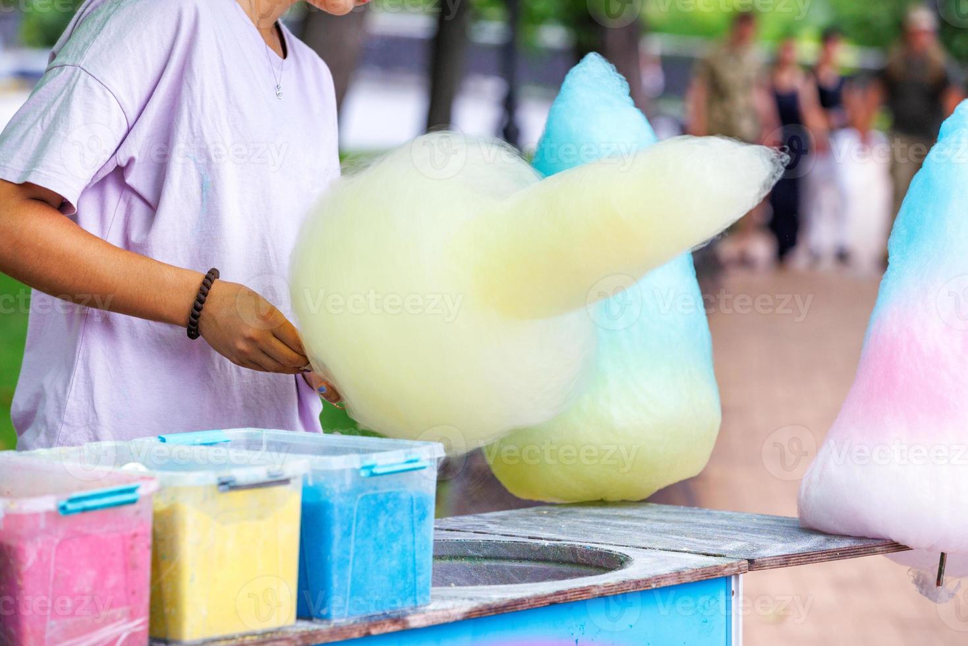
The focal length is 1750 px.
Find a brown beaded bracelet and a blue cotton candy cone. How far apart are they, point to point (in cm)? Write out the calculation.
Brown beaded bracelet: at (200, 303), depth ≈ 143.4 cm
Blue cotton candy cone: at (635, 340), depth ≈ 176.8 cm
Difference in the image plane ≈ 38.6 cm
Depth difference = 176.8 − 143.4 = 33.4 cm
Total distance = √(difference in the image plane² + depth difference²) = √(38.6² + 33.4²) = 51.0 cm
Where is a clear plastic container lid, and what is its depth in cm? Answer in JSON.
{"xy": [315, 449], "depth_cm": 141.0}
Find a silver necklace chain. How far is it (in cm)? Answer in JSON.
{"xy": [273, 67], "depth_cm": 162.2}
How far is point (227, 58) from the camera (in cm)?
155.0
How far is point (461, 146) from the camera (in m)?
1.433
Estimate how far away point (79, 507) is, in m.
1.147
